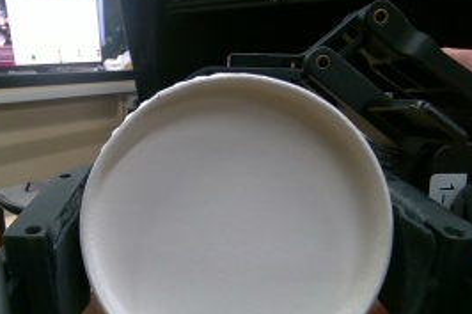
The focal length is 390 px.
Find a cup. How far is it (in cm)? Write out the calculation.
Location: (236, 220)
Edges: (80, 227), (393, 227)
Span in pixels = 393 - 80 = 313 px
Real span ≈ 6.6 cm
Depth = focal length × real span / span in pixels = 390 × 6.6 / 313 = 8.2 cm
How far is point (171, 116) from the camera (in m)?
0.086
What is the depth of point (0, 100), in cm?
150.6
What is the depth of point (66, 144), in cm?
176.5
